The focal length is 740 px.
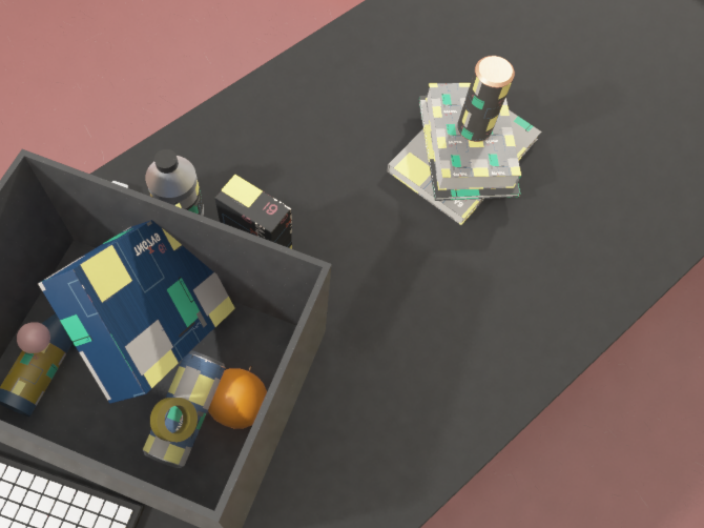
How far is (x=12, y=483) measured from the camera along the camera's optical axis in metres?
0.911

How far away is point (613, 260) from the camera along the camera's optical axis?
1.119m

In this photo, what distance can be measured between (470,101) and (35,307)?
67.4 centimetres

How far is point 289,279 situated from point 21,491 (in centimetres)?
42.3

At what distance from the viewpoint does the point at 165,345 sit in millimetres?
863

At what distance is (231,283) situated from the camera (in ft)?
3.246

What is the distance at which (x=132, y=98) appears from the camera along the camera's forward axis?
202.1 centimetres

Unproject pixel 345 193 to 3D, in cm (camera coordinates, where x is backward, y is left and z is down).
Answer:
(-114.0, 1.1, -10.9)

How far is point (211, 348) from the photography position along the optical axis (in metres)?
1.015

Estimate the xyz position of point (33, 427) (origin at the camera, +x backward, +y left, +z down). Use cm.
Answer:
(-95.3, 41.5, 21.3)

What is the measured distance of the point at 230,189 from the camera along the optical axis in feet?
3.043

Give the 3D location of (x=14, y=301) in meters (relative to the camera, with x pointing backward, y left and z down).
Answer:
(-0.972, 0.448, 0.049)

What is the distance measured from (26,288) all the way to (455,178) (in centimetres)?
62.1

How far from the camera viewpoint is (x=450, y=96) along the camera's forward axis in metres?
1.149

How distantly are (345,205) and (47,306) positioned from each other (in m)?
0.453

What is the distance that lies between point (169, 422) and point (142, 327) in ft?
0.394

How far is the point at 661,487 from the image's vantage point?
1659 mm
